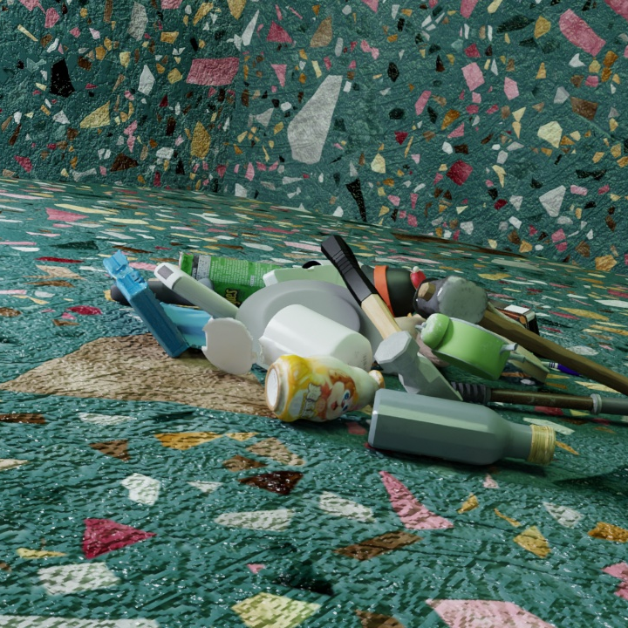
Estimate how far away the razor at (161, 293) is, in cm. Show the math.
Edge pixels: (109, 289), (212, 289)
Physical size parallel to the image plane ≈ 14.5 cm
Size in pixels = 212 − 109 = 103 px
Focal length ≈ 800 px
Distance = focal length × physical size / size in pixels = 800 × 14.5 / 103 = 112.6 cm
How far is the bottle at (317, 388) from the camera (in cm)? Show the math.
Edge pixels: (264, 386), (383, 386)
Physical size parallel to the image plane ≈ 11.1 cm
Size in pixels = 383 − 264 = 119 px
Distance = focal length × physical size / size in pixels = 800 × 11.1 / 119 = 74.6 cm
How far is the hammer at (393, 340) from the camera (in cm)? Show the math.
Edge pixels: (325, 238), (446, 399)
Physical size parallel to the image plane ≈ 22.3 cm
Size in pixels = √((446 − 325)² + (399 − 238)²) = 201 px
Distance = focal length × physical size / size in pixels = 800 × 22.3 / 201 = 88.8 cm
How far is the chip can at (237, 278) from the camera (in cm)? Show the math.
Edge pixels: (180, 253), (282, 267)
Physical size parallel to the image plane ≈ 15.6 cm
Size in pixels = √((282 − 180)² + (267 − 253)²) = 103 px
Distance = focal length × physical size / size in pixels = 800 × 15.6 / 103 = 121.2 cm
